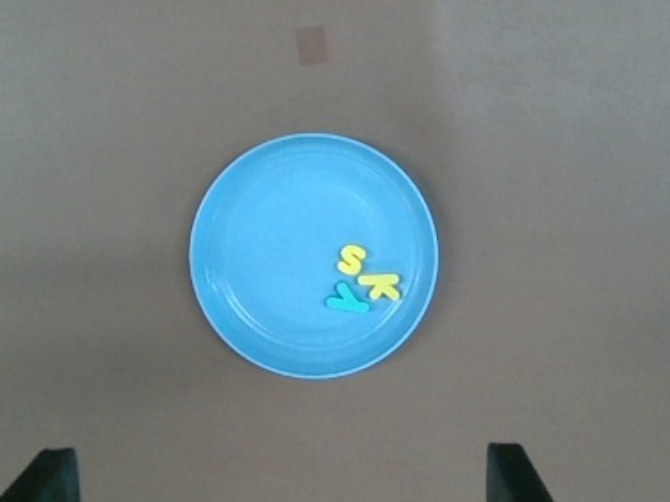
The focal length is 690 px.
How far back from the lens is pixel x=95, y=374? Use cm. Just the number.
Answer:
59.3
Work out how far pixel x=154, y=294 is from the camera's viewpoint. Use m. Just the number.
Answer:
0.581
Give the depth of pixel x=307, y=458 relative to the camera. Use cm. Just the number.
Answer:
60.0
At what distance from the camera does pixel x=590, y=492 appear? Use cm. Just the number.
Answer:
60.0
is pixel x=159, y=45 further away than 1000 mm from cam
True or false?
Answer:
False.
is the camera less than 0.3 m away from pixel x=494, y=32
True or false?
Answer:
False.
